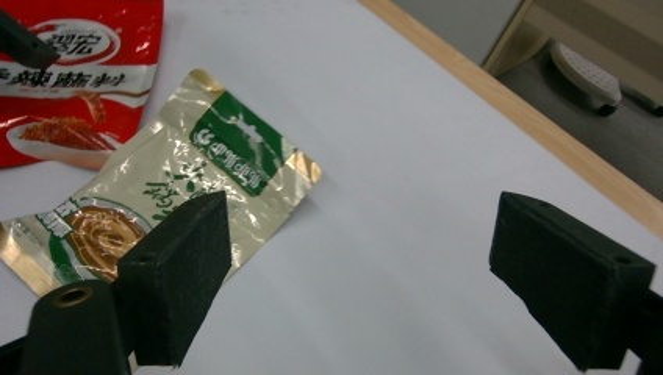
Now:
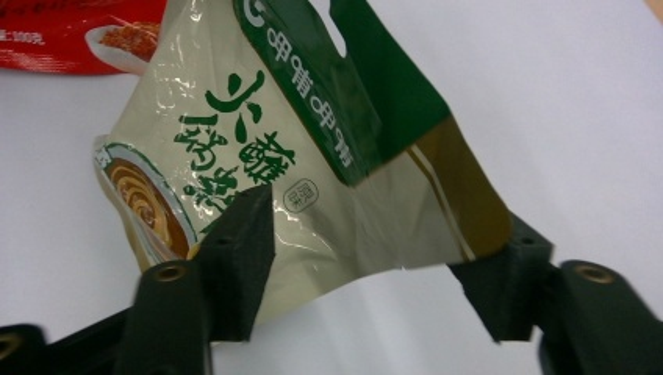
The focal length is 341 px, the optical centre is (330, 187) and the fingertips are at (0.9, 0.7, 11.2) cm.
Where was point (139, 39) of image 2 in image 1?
[57, 130]
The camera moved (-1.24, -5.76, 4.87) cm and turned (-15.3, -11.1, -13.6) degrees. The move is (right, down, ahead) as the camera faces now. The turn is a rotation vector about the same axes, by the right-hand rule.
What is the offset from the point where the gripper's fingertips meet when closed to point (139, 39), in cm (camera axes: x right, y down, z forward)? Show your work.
Same point in image 1: (57, 130)
Lens distortion: small
With the camera's turn undone = (57, 130) rotated by (15.3, 11.1, 13.6) degrees = (160, -12)
Parallax in y = -12 - 39 = -51 px
Pixels from centre = -12 - 187 = -199 px
Depth = (focal length * move down - pixels from centre * move ahead) / parallax = (341 * (-5.76) - (-199) * 4.87) / (-51) = (-1964.16 - (-969.13)) / (-51) = -995.03 / (-51) = 19.5 cm
Right of the camera ≈ -11.1 cm
Down from the camera ≈ -8.5 cm
From the fingertips = (right, down, depth) - fingertips = (-11.1, -8.5, 19.5) - (0.9, 0.7, 11.2) = (-12.0, -9.2, 8.3) cm
Between the fingers? no
